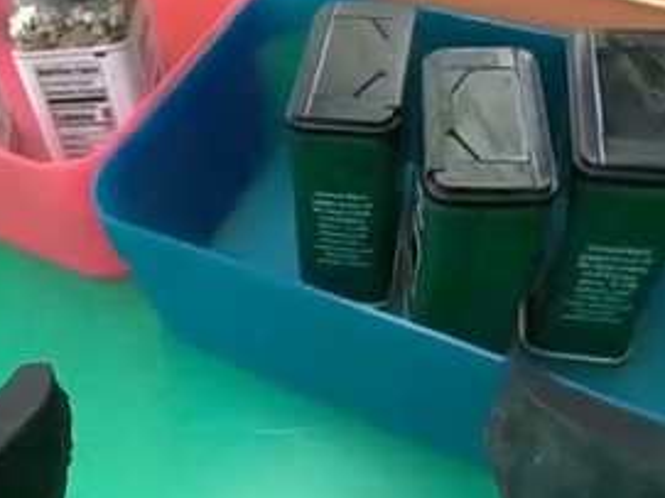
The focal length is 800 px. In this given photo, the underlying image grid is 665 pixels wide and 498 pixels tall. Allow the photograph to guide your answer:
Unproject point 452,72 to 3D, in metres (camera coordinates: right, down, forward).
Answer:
(0.032, -0.049, 0.230)

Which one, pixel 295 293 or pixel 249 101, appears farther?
pixel 249 101

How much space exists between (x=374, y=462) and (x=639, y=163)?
11.3 centimetres

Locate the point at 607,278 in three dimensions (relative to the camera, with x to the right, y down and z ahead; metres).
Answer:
(0.074, 0.008, 0.234)

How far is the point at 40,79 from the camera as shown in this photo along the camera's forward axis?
265 mm

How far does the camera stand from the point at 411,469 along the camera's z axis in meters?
0.247

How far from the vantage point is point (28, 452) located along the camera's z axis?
0.080 metres

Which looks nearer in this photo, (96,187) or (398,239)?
(96,187)

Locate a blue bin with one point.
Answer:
(489, 396)

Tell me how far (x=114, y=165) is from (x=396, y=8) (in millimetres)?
98

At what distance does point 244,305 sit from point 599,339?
4.33 inches

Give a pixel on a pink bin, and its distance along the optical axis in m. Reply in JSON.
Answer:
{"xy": [1, 187], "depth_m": 0.261}

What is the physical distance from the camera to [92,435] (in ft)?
0.829

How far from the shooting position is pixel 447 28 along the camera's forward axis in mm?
278

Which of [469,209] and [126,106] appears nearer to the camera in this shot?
[469,209]

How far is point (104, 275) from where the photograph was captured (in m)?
0.295

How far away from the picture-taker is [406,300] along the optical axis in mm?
257

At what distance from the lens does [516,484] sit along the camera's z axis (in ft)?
0.333

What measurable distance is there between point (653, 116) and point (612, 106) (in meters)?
0.010
